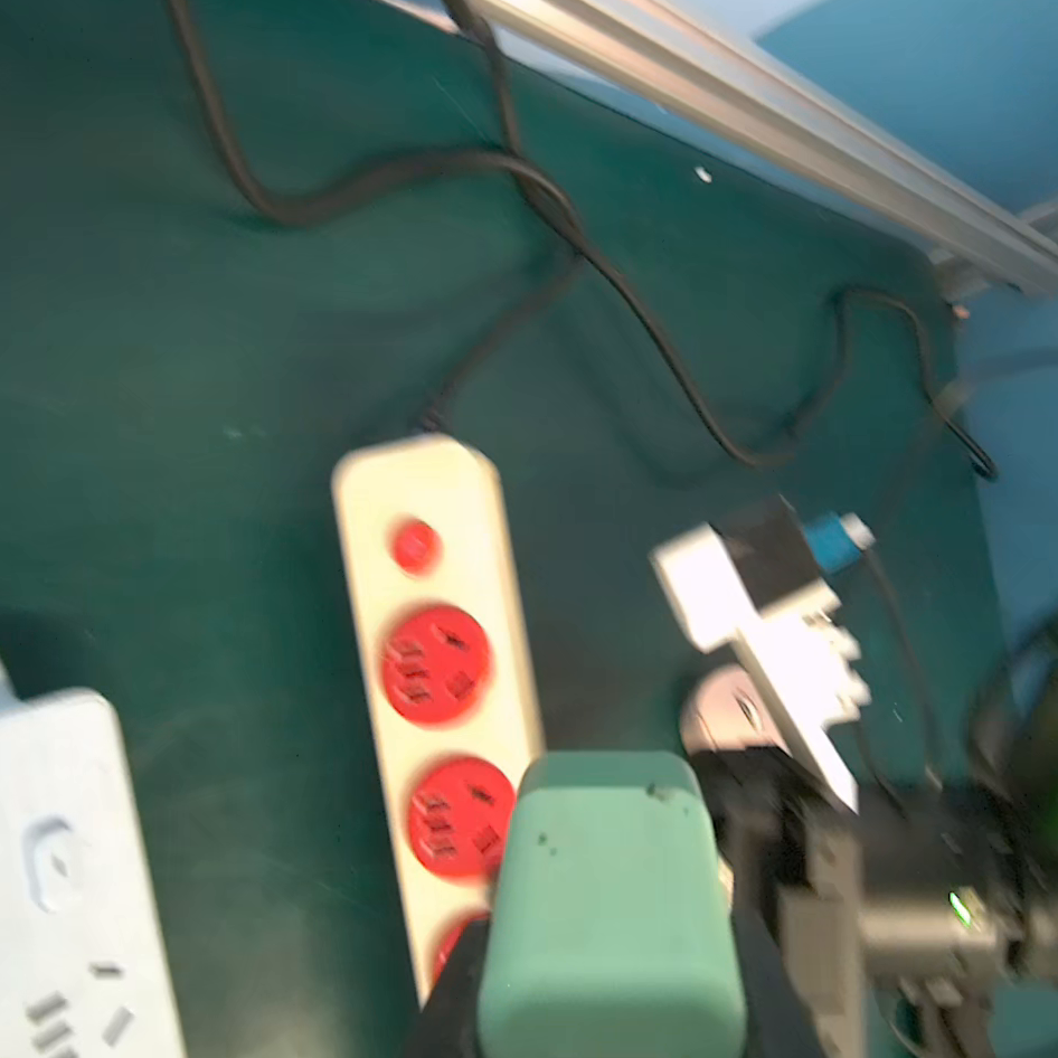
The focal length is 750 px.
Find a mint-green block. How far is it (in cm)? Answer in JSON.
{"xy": [615, 991], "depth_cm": 7.5}
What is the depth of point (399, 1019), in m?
0.263
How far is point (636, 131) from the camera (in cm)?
42.9
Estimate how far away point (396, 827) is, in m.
0.229
